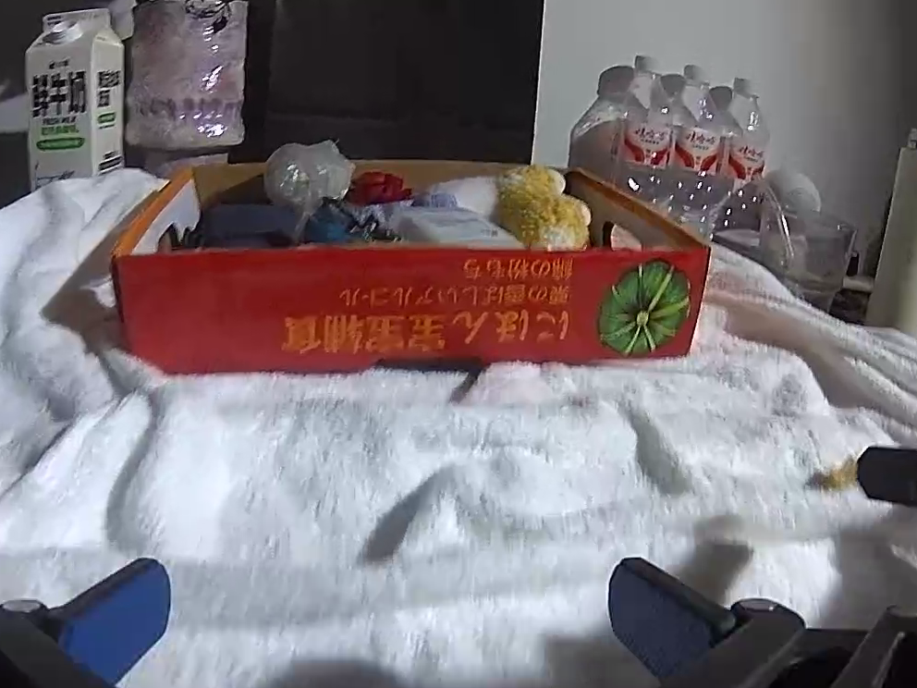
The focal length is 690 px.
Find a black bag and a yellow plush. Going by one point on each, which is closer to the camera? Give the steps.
Black bag: at (409, 44), depth ≈ 57.7 cm
Yellow plush: at (538, 206), depth ≈ 45.1 cm
Compare the depths: 45.1 < 57.7
Closer to the camera: yellow plush
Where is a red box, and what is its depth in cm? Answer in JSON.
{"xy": [413, 308], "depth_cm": 34.9}
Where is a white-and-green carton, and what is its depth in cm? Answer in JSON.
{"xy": [76, 100], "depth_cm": 52.4}
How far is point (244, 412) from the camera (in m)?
0.282
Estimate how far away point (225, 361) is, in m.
0.352
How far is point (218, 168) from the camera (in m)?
0.514
